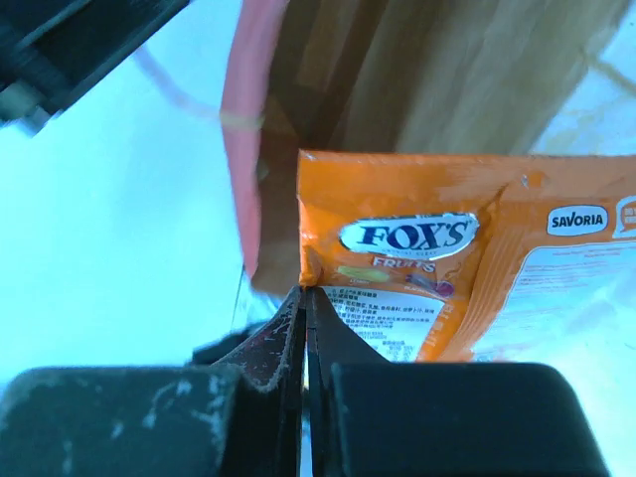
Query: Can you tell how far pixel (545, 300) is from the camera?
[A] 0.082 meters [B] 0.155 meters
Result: B
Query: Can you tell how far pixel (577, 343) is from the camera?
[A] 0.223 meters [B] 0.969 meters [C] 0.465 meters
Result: A
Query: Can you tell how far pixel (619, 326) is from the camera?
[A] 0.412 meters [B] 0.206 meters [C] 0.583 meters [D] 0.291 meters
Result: B
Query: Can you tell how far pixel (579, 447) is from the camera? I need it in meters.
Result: 0.030 meters
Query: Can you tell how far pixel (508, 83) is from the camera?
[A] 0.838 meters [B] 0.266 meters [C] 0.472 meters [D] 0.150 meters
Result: B
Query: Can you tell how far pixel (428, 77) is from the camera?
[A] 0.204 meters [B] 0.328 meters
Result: B
